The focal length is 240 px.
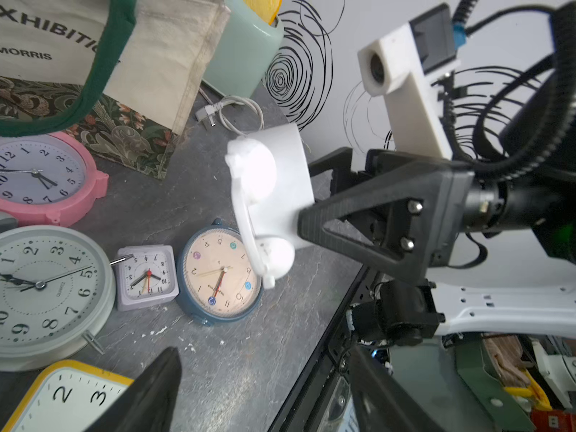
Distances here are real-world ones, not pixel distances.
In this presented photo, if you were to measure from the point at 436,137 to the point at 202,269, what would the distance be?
270 millimetres

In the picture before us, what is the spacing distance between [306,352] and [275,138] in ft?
1.14

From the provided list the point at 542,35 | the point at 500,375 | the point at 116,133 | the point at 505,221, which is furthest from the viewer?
the point at 500,375

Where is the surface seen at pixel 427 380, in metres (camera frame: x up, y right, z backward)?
(-0.337, 0.303, -0.556)

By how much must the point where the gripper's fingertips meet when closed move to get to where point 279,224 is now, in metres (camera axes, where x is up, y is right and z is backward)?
(0.047, 0.003, -0.052)

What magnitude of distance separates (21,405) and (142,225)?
18.9 centimetres

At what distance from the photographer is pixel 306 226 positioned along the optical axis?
0.14 metres

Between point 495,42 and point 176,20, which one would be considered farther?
point 495,42

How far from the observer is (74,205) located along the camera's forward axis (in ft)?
0.76

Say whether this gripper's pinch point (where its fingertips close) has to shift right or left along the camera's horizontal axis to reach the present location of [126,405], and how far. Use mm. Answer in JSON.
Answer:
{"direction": "left", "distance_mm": 34}

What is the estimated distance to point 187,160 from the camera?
15.65 inches

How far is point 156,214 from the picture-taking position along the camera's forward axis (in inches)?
12.73

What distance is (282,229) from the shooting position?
0.15 metres

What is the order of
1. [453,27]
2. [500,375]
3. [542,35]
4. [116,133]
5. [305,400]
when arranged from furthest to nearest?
[500,375] → [542,35] → [305,400] → [116,133] → [453,27]

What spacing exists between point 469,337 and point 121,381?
783 mm

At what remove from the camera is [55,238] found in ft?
0.68

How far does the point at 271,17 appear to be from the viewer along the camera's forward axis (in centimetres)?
44.4

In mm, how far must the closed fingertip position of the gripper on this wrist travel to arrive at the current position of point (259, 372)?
272

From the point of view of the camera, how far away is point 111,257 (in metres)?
0.27

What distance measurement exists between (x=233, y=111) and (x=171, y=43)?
12.78 inches

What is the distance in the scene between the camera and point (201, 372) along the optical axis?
27.6 cm

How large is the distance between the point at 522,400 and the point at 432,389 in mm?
237

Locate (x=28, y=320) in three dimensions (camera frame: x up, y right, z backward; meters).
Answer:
(-0.079, -0.208, -0.173)

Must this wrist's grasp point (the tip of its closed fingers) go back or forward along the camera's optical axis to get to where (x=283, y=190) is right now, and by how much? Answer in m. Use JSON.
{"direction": "forward", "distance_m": 0.049}

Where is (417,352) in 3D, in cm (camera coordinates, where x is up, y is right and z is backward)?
(-29.1, 29.1, -57.7)

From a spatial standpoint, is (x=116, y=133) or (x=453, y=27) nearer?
(x=453, y=27)
